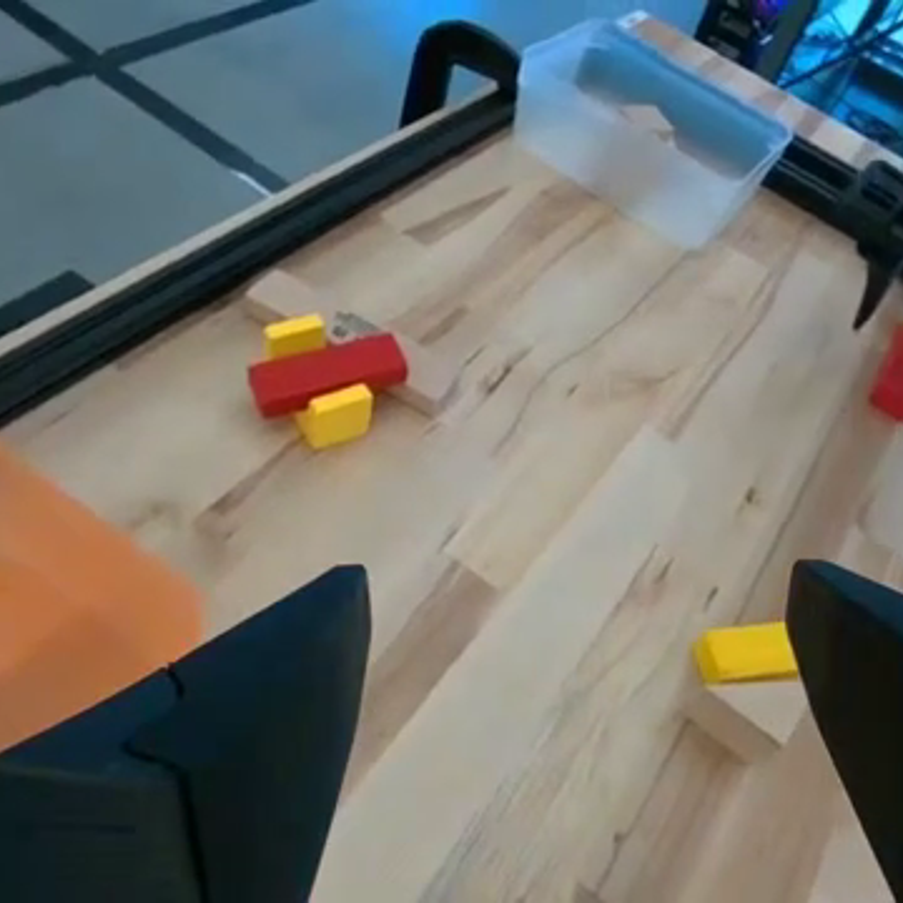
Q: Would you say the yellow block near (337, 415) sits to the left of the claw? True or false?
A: true
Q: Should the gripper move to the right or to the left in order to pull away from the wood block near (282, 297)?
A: right
